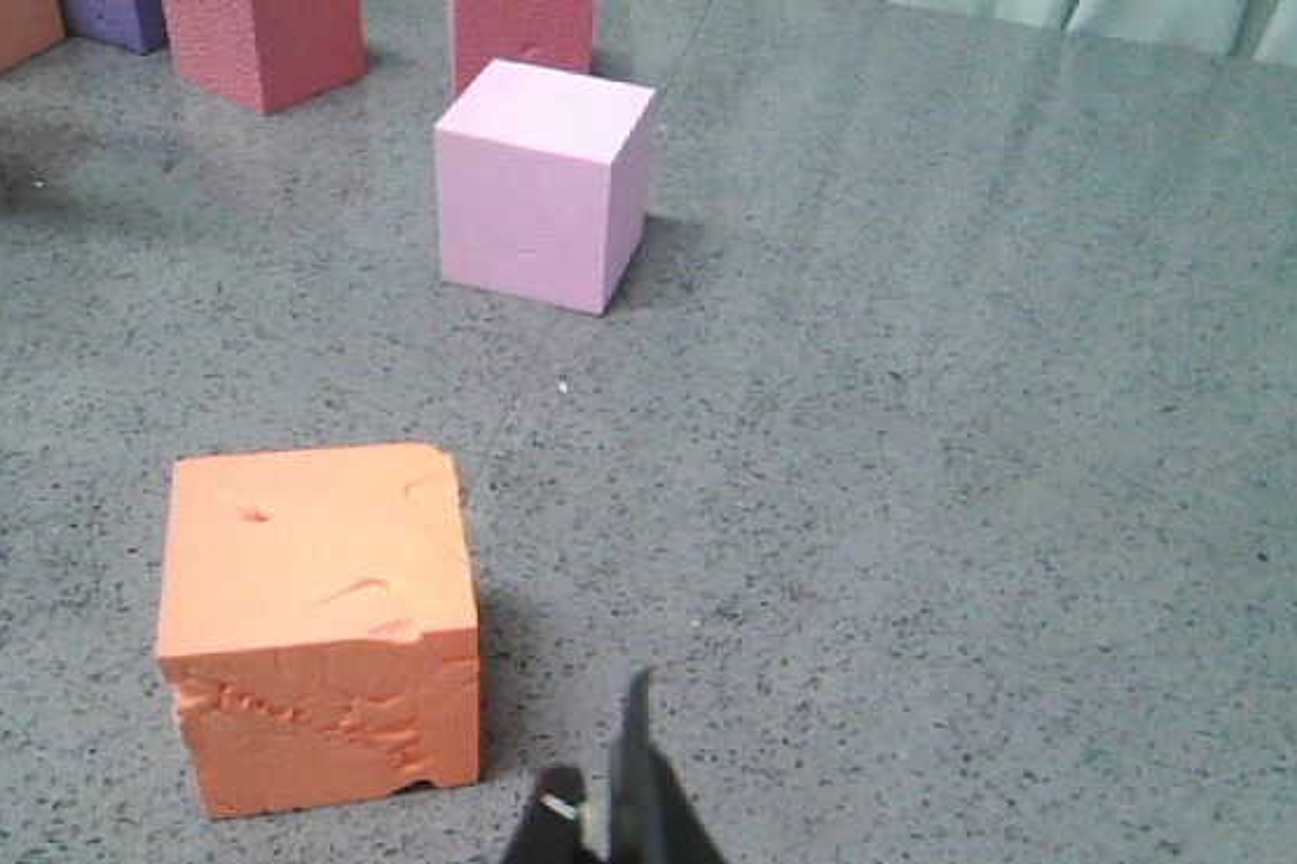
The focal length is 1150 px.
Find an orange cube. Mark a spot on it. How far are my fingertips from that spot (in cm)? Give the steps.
Where the fingertips would meet: pixel (614, 851), depth ≈ 11.7 cm
Orange cube: pixel (324, 624), depth ≈ 23.4 cm
Forward = object depth - fingertip depth = 23.4 - 11.7 = 11.7 cm
Right of the fingertips ≈ -5.6 cm
Down from the fingertips ≈ -1.4 cm
Total distance = sqrt(forward^2 + right^2 + down^2) = sqrt(11.7^2 + (-5.6)^2 + (-1.4)^2) = 13.0 cm
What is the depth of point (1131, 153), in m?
0.547
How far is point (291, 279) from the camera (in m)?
0.427
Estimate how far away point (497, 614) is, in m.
0.318
